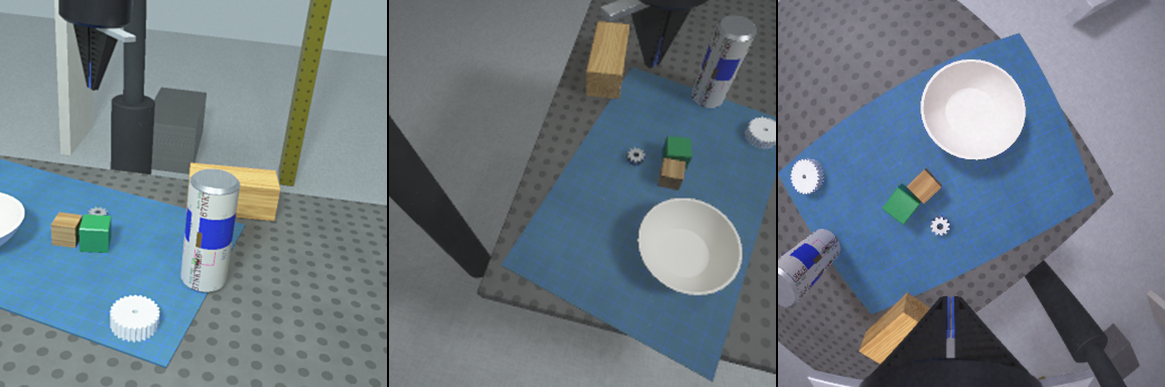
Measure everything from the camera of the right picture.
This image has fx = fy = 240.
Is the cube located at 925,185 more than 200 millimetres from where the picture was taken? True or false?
True
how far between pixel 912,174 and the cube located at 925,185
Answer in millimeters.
37 millimetres
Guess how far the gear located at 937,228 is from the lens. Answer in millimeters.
314 millimetres
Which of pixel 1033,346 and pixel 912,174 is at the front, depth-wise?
Pixel 912,174
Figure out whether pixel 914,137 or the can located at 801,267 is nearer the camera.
The can located at 801,267
